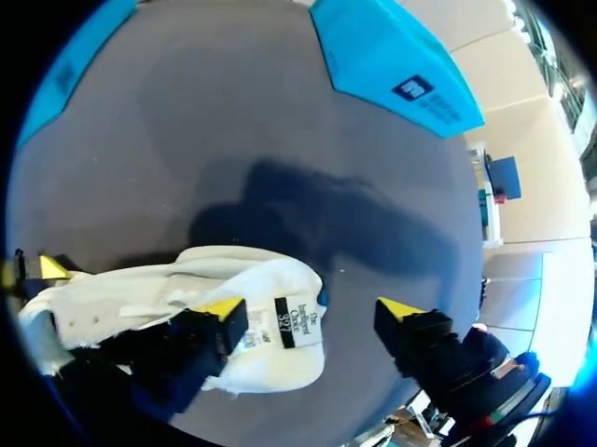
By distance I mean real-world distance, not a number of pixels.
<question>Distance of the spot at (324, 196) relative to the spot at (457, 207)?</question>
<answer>Just about 40.4 cm.</answer>
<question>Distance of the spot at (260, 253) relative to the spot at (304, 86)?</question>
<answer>Just about 21.4 cm.</answer>
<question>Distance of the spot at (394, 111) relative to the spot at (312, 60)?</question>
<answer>Just about 17.0 cm.</answer>
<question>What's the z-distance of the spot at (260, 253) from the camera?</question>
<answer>Its depth is about 15.7 cm.</answer>
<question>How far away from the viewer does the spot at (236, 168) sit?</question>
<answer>Somewhere near 16.8 cm.</answer>
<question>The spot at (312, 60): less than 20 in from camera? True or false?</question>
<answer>True.</answer>
